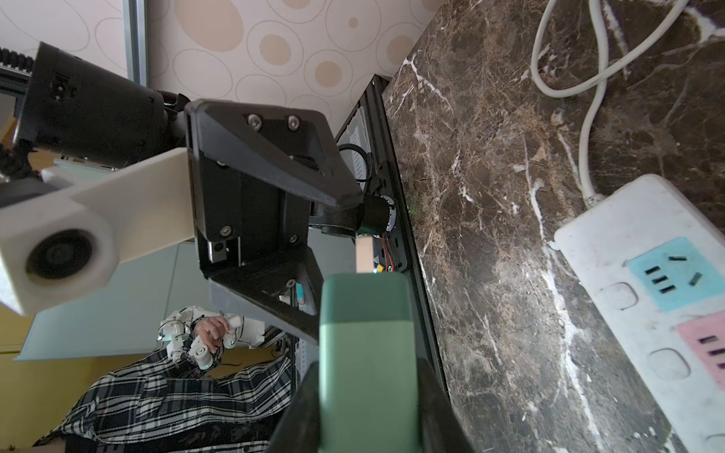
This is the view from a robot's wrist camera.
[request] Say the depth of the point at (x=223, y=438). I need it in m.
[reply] Close to 0.92m.
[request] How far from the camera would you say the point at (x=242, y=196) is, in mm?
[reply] Approximately 164mm.
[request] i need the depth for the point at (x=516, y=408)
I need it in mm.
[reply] 281mm from the camera.
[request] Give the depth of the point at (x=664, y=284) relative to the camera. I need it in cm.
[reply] 18cm from the camera.
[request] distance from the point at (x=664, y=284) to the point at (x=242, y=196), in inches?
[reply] Somewhere around 11in.
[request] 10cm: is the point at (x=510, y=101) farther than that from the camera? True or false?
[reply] true
